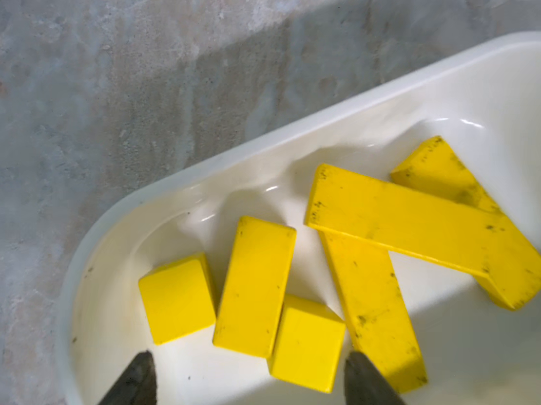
> From the camera's view, which side of the yellow bar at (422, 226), left or right, is farther from the gripper? Format: JSON
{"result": "right"}
> Shifting the gripper to the camera's left: is that moving closer to the yellow bar? Format: JSON
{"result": "no"}
